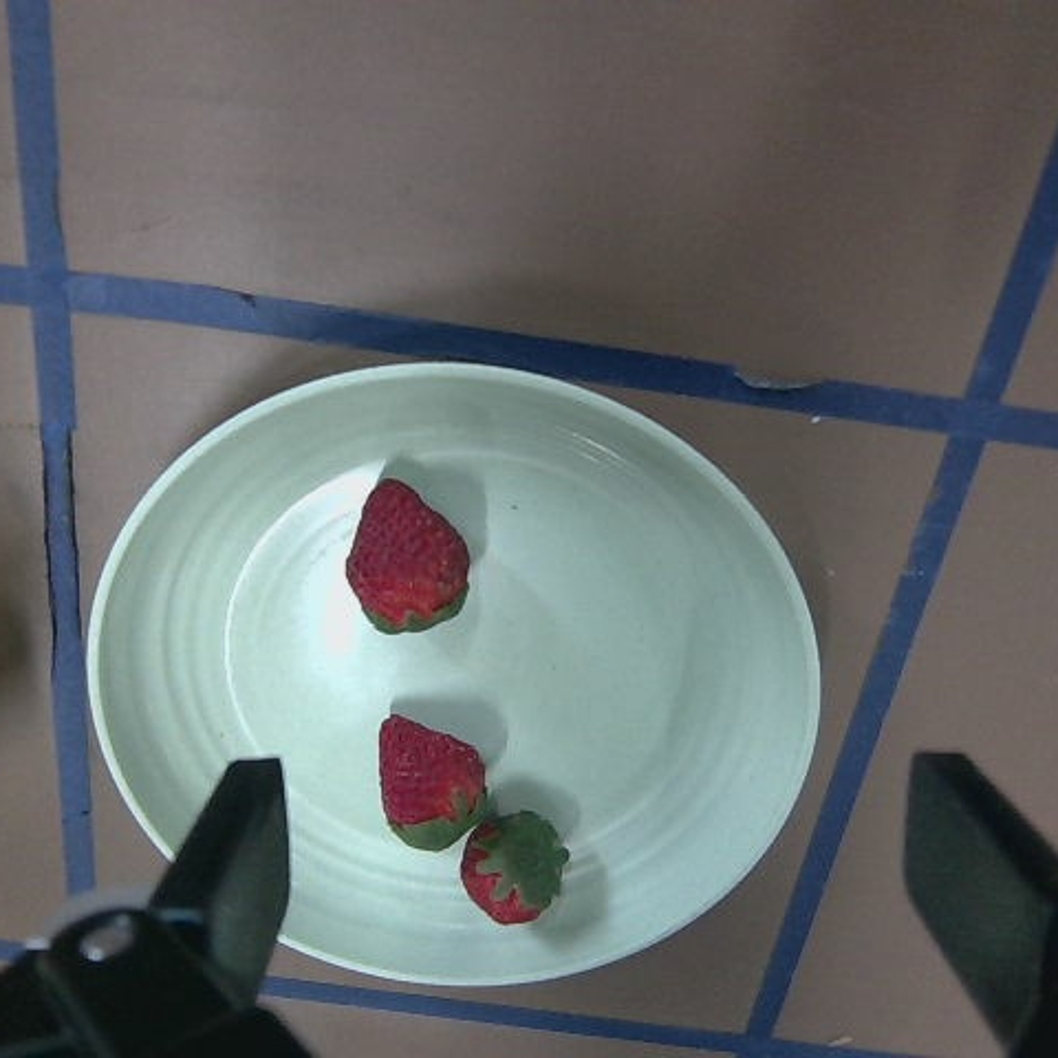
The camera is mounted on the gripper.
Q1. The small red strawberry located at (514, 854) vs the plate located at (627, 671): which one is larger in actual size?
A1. The plate.

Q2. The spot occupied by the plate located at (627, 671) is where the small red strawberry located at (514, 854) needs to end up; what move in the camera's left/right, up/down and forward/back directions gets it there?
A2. 32 millimetres to the right, then 54 millimetres up, then 4 millimetres back.

